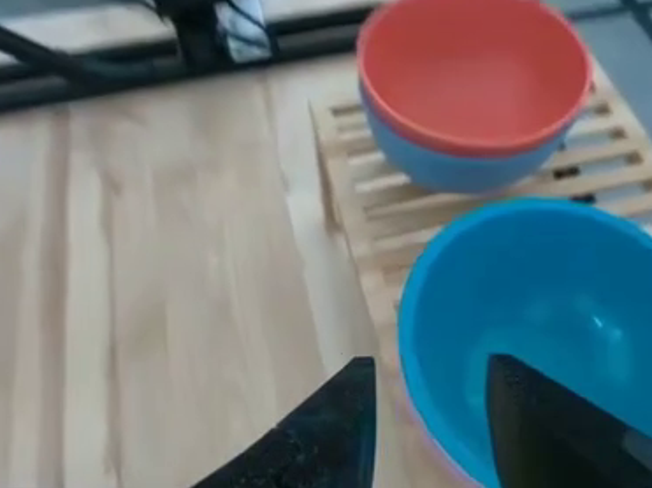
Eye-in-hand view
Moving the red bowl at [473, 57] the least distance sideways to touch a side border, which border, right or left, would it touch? right
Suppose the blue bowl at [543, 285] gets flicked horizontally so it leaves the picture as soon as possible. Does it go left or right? right
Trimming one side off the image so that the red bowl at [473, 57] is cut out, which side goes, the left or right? right
